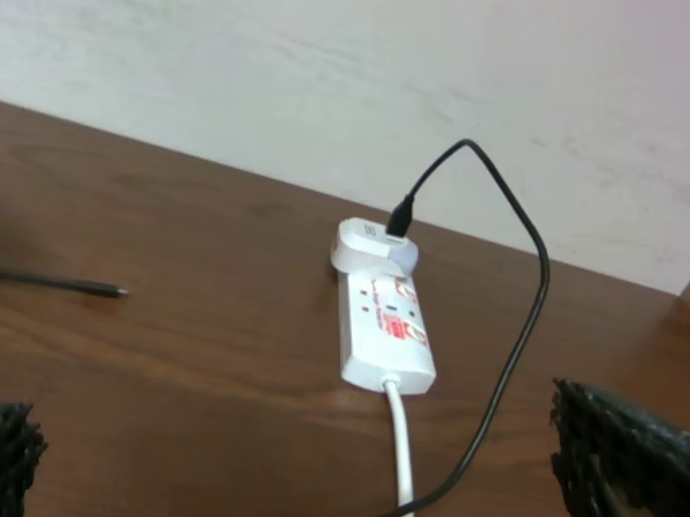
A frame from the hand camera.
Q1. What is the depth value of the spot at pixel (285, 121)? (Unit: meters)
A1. Depth: 0.580 meters.

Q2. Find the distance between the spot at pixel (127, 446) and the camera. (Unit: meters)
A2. Approximately 0.261 meters.

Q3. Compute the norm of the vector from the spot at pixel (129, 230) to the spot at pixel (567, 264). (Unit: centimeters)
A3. It comes to 53.0 centimeters.

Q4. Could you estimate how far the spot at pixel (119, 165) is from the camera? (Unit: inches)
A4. About 20.2 inches.

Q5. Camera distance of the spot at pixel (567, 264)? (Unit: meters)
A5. That's 0.695 meters.

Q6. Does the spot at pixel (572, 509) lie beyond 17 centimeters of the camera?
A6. no

